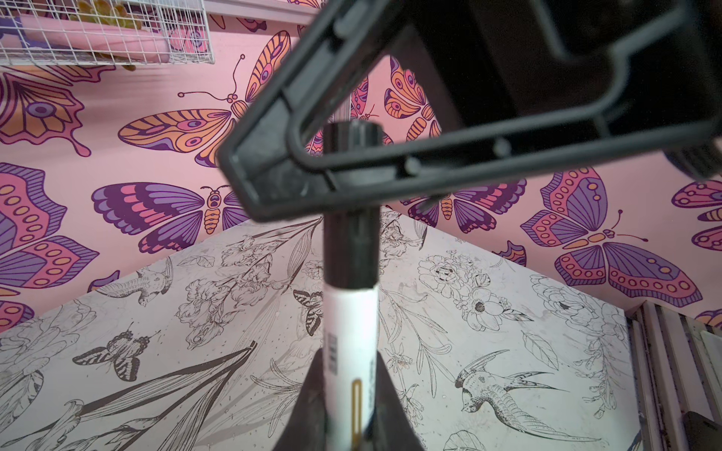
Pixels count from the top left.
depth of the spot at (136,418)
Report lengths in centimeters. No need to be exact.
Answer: 28cm
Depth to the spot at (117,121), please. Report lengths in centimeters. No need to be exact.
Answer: 39cm
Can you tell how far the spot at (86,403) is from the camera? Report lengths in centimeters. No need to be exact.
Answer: 29cm
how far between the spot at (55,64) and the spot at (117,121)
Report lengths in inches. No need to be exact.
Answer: 8in
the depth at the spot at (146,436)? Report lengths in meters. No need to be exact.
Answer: 0.27m
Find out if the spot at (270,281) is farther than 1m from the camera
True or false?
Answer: false
